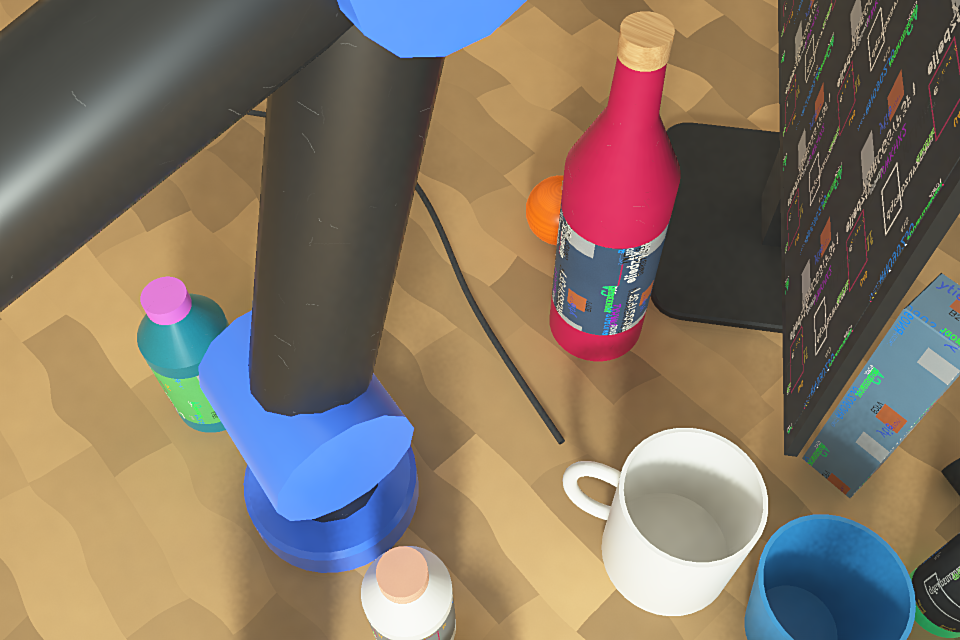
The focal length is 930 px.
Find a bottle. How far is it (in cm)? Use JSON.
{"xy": [409, 596], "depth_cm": 53.1}
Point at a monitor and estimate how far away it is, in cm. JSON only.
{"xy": [835, 192], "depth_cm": 54.7}
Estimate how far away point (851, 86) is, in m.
0.543
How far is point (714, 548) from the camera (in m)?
0.662
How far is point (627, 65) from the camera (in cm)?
52.4
